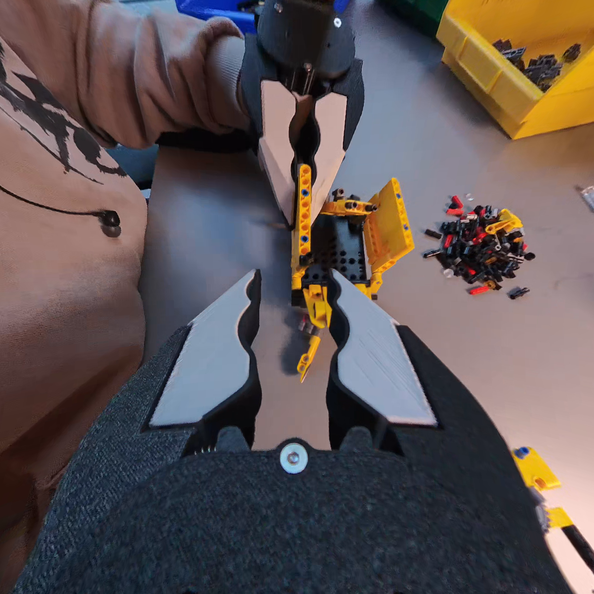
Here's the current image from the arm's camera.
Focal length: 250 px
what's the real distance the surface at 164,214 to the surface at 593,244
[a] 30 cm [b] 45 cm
b
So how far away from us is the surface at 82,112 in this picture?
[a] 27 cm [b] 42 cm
a
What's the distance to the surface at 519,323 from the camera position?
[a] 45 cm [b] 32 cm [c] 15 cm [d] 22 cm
d
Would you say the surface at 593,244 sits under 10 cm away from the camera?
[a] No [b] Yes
a
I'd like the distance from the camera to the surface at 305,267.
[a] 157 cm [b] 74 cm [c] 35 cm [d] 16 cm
d
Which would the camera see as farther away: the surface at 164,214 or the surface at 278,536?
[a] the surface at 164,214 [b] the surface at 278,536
a
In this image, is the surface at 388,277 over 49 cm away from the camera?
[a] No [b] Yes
a
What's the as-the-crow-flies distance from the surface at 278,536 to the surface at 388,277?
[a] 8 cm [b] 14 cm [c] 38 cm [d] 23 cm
d
